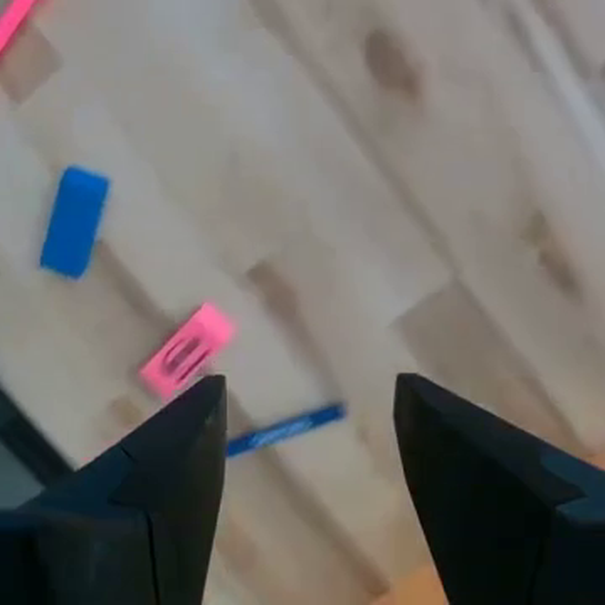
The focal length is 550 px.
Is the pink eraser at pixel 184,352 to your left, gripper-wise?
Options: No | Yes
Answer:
Yes
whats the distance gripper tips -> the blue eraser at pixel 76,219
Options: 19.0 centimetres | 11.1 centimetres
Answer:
19.0 centimetres
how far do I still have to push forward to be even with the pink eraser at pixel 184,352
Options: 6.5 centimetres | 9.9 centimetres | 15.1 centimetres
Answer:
15.1 centimetres
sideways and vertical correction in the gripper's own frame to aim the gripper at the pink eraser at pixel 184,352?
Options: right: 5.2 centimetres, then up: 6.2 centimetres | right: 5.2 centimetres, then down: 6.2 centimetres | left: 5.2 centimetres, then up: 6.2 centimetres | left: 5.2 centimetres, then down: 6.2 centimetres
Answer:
left: 5.2 centimetres, then down: 6.2 centimetres
